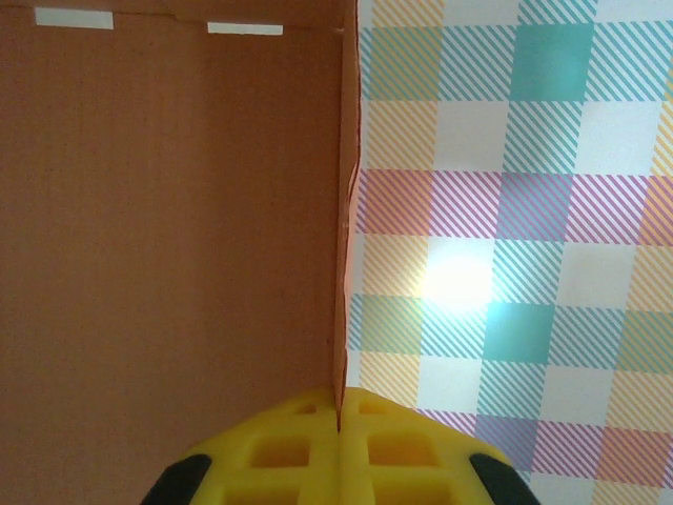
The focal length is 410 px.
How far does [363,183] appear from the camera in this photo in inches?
22.06

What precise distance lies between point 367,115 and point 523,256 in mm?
279

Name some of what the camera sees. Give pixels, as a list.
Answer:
- paper box (168, 233)

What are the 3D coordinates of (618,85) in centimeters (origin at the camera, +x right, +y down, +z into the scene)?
(34.6, -20.3, 49.3)

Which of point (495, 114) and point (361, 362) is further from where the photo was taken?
point (361, 362)

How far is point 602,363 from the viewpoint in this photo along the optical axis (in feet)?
1.856

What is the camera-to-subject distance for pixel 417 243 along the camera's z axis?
56.7cm

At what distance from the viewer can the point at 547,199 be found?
1.744 ft

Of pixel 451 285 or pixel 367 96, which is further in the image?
pixel 451 285

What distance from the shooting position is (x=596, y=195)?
52.2 cm

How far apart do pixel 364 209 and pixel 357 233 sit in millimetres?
34

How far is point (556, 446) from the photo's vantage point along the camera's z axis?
0.602 metres

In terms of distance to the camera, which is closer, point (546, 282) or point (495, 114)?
point (495, 114)

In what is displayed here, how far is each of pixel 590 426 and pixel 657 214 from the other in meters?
0.309

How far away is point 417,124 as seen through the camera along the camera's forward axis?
53.5cm

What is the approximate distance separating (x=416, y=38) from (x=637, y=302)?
1.473 feet

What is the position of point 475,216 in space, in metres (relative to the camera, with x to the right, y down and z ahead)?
(0.192, -0.050, 0.549)

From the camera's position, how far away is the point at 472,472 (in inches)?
2.30
